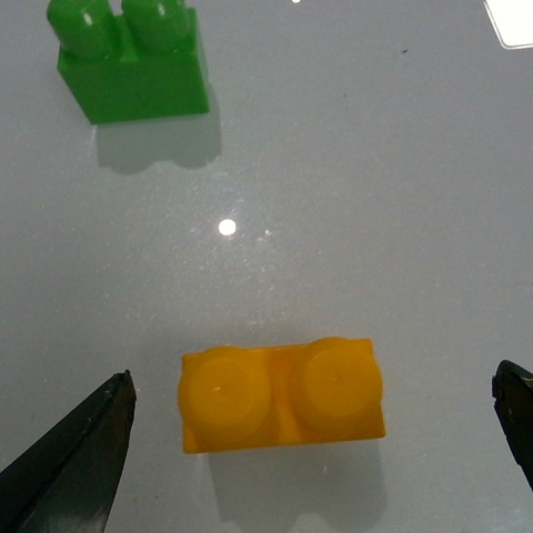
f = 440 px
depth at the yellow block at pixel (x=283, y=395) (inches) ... 5
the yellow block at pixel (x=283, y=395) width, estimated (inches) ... 1
